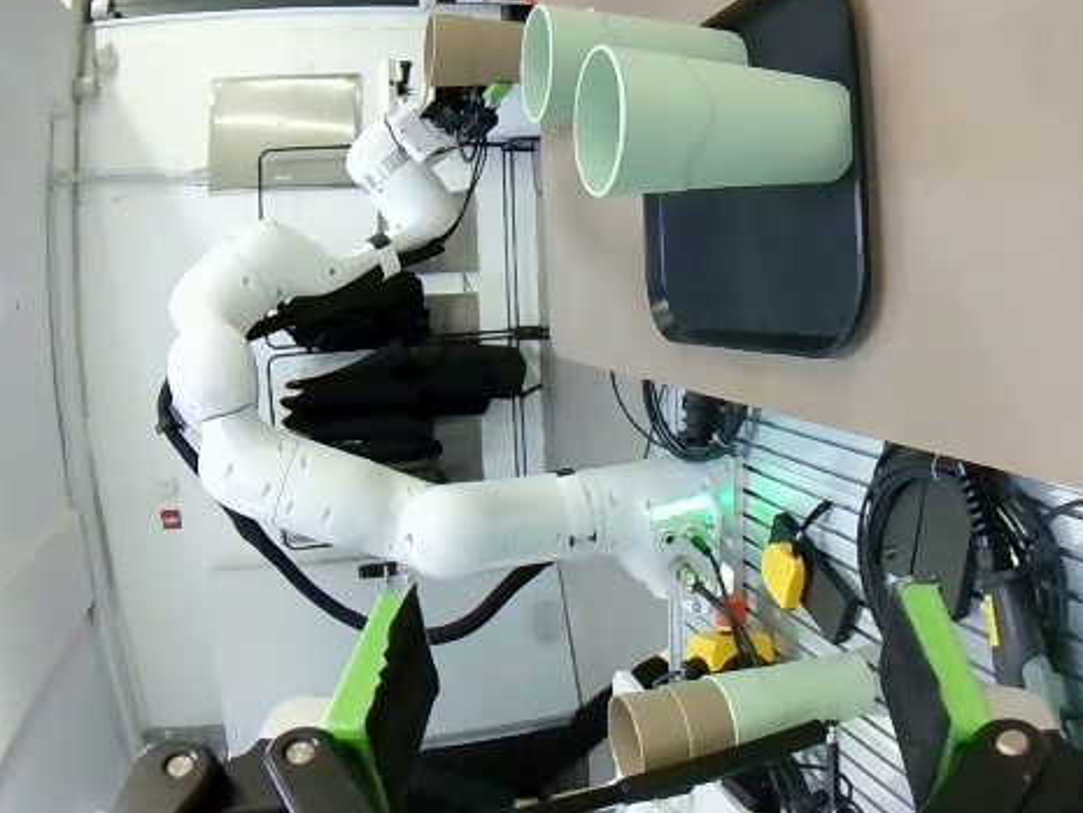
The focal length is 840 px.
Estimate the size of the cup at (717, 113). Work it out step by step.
Real span ~ 17.1 cm
Endpoints: (573, 122), (850, 105)
Span in pixels = sqrt((850 - 573)**2 + (122 - 105)**2) = 278 px
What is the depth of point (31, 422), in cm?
297.9
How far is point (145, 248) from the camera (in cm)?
360.7
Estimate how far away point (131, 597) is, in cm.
369.4
